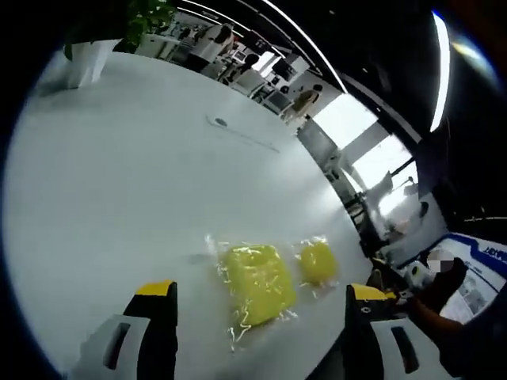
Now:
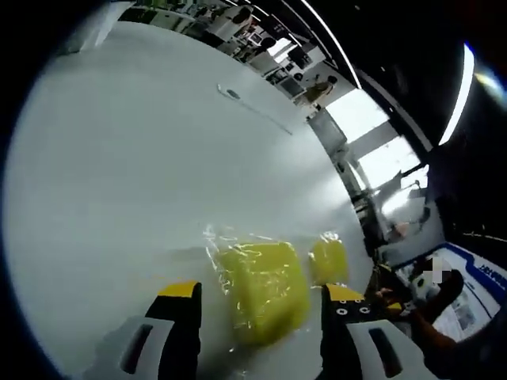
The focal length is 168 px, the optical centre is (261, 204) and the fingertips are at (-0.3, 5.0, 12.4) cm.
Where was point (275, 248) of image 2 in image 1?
[260, 249]
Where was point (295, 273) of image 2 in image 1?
[277, 268]
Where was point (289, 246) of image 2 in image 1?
[272, 248]
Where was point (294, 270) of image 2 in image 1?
[276, 265]
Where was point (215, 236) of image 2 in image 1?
[214, 242]
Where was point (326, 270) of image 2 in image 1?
[314, 268]
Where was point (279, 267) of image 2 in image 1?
[262, 262]
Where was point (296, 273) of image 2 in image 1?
[279, 268]
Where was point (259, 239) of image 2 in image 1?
[250, 245]
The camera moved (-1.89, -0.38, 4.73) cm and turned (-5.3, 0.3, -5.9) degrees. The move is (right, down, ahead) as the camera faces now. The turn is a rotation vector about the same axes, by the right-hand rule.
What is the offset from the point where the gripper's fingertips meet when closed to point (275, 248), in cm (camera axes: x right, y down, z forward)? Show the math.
Same point in image 1: (260, 249)
Lens distortion: small
Without the rotation = (260, 249) rotated by (5.3, -0.3, 5.9) degrees = (255, 232)
Parallax in x = 255 − 275 = -20 px
Pixels from centre = 255 − 261 = -6 px
Depth = (focal length × move right − pixels from centre × move ahead) ÷ parallax = (168 × (-1.89) − (-6) × 4.73) ÷ (-20) = (-317.52 − (-28.38)) ÷ (-20) = -289.14 ÷ (-20) = 14.5 cm
Right of the camera = (x − centre x) × depth ÷ focal length = (275 − 261) × 14.5 ÷ 168 = 1.2 cm
Down from the camera = (y − centre y) × depth ÷ focal length = (248 − 204) × 14.5 ÷ 168 = 3.8 cm
From the fingertips = (right, down, depth) − fingertips = (1.2, 3.8, 14.5) − (-0.3, 5.0, 12.4) = (1.5, -1.2, 2.1) cm
Is that point where the fingertips would close? no
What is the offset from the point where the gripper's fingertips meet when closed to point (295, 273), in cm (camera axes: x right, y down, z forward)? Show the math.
Same point in image 1: (277, 268)
Lens distortion: small
Without the rotation = (277, 268) rotated by (5.3, -0.3, 5.9) degrees = (270, 252)
Parallax in x = 270 − 295 = -25 px
Pixels from centre = 270 − 261 = 9 px
Depth = (focal length × move right − pixels from centre × move ahead) ÷ parallax = (168 × (-1.89) − 9 × 4.73) ÷ (-25) = (-317.52 − 42.57) ÷ (-25) = -360.09 ÷ (-25) = 14.4 cm
Right of the camera ≈ 3.1 cm
Down from the camera ≈ 6.4 cm
From the fingertips = (right, down, depth) − fingertips = (3.1, 6.4, 14.4) − (-0.3, 5.0, 12.4) = (3.4, 1.4, 2.0) cm
Is that point where the fingertips would close? no
